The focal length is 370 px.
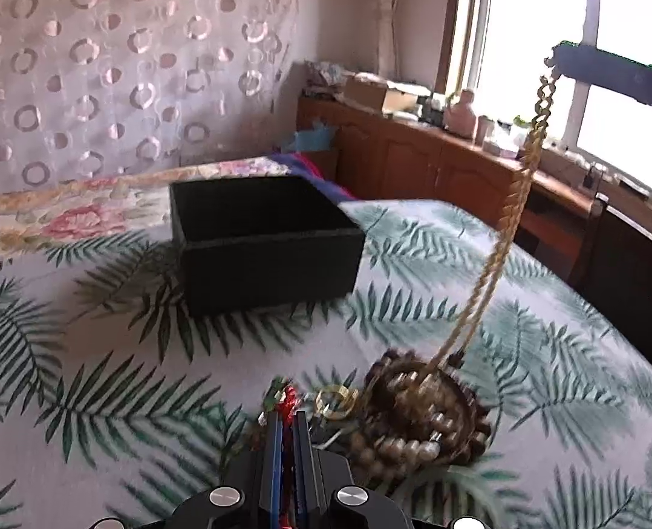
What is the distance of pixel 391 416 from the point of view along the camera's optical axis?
176mm

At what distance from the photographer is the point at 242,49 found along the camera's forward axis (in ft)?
6.05

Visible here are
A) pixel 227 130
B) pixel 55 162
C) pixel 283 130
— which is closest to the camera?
pixel 55 162

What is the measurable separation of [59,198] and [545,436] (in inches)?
55.46

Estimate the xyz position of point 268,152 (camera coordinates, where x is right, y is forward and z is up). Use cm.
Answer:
(-34.2, 225.9, 71.2)

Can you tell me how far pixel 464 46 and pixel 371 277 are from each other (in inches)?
81.07

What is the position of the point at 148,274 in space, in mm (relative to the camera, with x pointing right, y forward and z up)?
(-143, 278, -4)

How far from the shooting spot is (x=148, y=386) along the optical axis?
185 millimetres

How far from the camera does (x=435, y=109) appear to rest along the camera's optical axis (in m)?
1.81

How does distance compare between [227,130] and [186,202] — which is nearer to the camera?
[186,202]

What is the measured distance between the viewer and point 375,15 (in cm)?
189.1

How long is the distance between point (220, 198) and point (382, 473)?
0.861 ft

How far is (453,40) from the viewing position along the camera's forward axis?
67.10 inches

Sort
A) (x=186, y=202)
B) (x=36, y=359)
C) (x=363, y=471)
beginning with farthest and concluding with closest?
1. (x=186, y=202)
2. (x=36, y=359)
3. (x=363, y=471)

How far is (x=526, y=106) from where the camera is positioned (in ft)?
5.26

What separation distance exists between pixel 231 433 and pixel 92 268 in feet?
0.67

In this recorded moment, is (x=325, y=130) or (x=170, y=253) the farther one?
(x=325, y=130)

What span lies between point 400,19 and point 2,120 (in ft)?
7.39

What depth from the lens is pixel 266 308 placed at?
262 millimetres

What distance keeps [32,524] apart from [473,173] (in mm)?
1559

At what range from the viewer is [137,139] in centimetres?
178.6

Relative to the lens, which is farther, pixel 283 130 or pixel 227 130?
pixel 283 130

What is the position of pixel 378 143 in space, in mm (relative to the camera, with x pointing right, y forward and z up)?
(268, 1778, 606)
